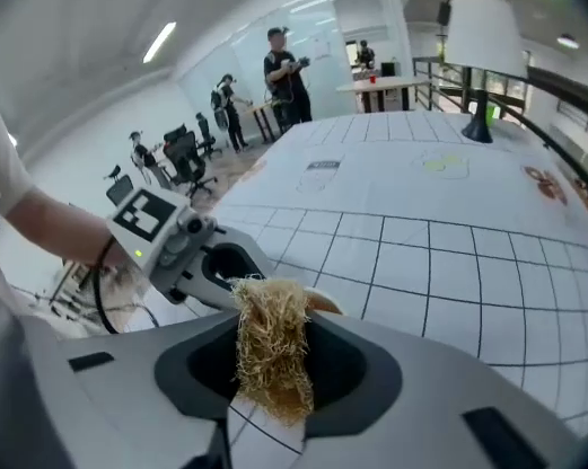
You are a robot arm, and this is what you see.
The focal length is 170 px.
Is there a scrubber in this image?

yes

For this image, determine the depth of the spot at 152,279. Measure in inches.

about 5.5in

